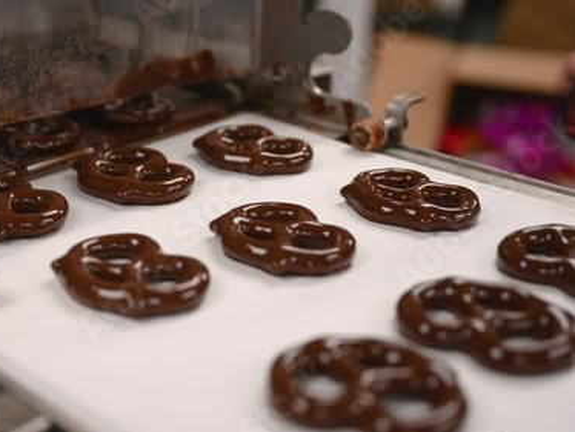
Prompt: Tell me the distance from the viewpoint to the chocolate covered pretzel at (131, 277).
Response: 63.5 cm

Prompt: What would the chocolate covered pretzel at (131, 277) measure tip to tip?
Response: 7.0 cm

